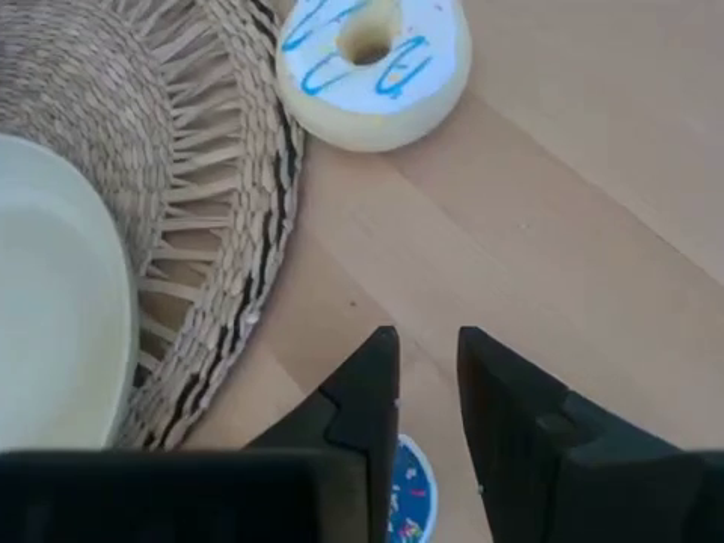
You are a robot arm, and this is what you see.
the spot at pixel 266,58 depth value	23.9 cm.
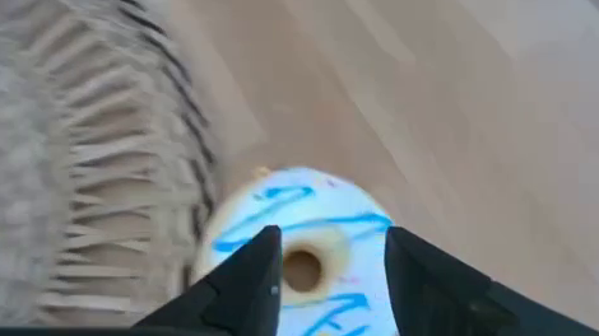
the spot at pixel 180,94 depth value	21.2 cm.
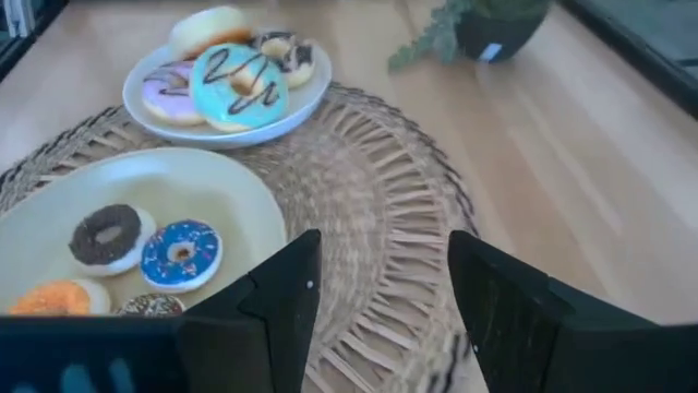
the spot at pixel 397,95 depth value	36.9 cm.
